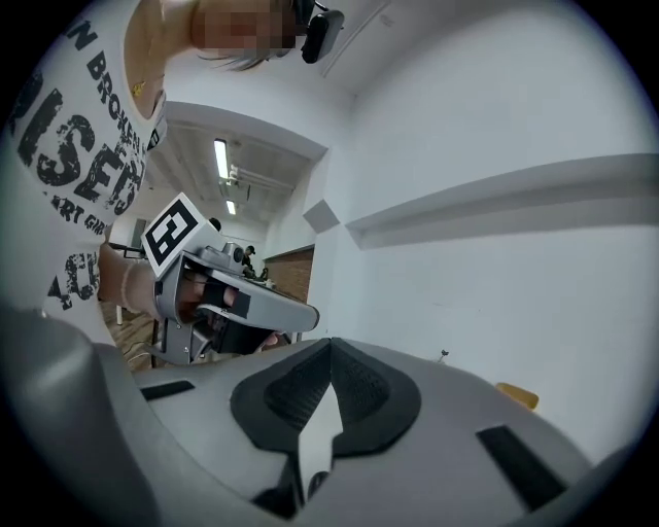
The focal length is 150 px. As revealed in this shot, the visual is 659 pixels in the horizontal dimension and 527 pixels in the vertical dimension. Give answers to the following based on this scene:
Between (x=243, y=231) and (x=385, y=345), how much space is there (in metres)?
6.62

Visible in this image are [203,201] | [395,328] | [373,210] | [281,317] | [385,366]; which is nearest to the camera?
[385,366]

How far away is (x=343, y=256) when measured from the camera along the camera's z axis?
108.5 cm

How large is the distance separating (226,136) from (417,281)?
10.832 ft

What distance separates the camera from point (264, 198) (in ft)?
13.34

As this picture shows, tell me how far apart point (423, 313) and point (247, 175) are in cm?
361.5

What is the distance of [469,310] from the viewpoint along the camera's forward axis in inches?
19.14

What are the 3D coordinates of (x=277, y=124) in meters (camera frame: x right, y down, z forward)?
(-0.449, -1.117, 0.971)

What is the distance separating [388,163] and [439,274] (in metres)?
0.67

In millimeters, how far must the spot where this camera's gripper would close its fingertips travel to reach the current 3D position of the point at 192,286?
149

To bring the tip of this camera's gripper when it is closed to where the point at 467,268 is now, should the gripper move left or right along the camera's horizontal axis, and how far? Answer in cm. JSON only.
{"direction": "right", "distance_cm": 56.1}

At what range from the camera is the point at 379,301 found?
913 mm

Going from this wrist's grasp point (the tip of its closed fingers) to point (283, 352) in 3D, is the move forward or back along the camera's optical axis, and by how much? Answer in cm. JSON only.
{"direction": "back", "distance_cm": 2.4}

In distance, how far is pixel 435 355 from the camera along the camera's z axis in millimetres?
557

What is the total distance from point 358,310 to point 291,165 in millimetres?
2991

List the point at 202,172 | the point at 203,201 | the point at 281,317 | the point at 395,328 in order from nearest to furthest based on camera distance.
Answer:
the point at 281,317 → the point at 395,328 → the point at 202,172 → the point at 203,201

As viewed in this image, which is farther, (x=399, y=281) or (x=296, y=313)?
(x=399, y=281)

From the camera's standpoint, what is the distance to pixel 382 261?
0.94m

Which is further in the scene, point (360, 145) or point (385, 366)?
point (360, 145)

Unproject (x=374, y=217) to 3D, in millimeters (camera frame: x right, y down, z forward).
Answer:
(249, -266, 897)

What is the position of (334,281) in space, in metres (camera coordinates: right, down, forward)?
(0.008, 0.134, 1.040)

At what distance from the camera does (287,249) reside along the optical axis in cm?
257.4

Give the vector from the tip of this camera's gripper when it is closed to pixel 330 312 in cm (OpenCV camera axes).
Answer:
(-1.3, 28.7, 90.5)

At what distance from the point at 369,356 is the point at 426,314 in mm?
730

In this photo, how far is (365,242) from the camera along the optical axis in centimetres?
112.0

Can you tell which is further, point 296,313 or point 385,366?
point 296,313

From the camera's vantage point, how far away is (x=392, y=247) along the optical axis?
891mm
